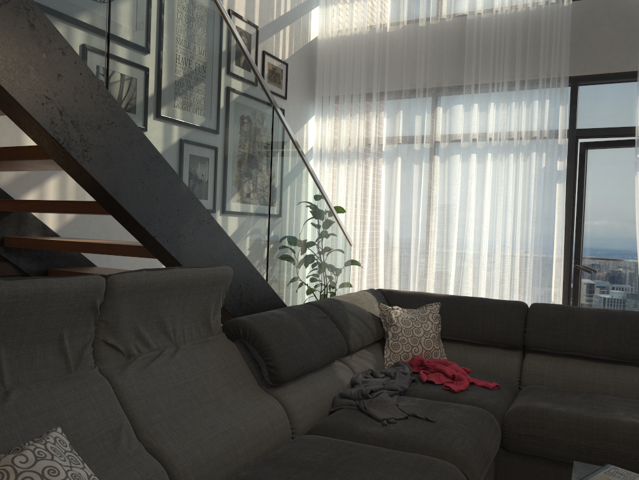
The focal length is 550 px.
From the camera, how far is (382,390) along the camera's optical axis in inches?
95.8

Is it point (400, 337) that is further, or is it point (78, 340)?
point (400, 337)

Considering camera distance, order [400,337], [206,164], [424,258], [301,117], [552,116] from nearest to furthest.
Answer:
[206,164], [400,337], [552,116], [424,258], [301,117]

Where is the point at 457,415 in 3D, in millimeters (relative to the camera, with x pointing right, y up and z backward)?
(554, -704, -2227)

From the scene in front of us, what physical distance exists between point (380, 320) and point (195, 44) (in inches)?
70.6

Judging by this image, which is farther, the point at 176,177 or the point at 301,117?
the point at 301,117

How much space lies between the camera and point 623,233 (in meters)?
4.65

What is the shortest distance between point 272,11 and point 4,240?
3.12m

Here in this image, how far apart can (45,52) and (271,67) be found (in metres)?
3.42

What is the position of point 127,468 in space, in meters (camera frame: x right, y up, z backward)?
(-0.51, -0.61, -1.47)

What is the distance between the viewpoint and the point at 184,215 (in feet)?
7.13

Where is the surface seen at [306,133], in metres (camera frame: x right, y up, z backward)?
(-0.13, 1.06, -5.51)

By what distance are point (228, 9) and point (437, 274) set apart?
2801 mm

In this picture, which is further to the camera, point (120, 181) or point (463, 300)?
point (463, 300)

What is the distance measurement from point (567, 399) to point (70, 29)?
2500 mm

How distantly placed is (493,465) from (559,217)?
267 cm

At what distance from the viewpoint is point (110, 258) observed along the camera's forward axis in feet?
11.1

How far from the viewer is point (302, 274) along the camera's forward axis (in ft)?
10.3

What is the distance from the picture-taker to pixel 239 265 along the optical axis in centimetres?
252

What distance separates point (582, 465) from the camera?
1965 mm

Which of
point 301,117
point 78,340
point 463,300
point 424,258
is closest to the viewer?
point 78,340

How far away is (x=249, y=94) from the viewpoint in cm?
260

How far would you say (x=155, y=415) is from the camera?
1.69 m
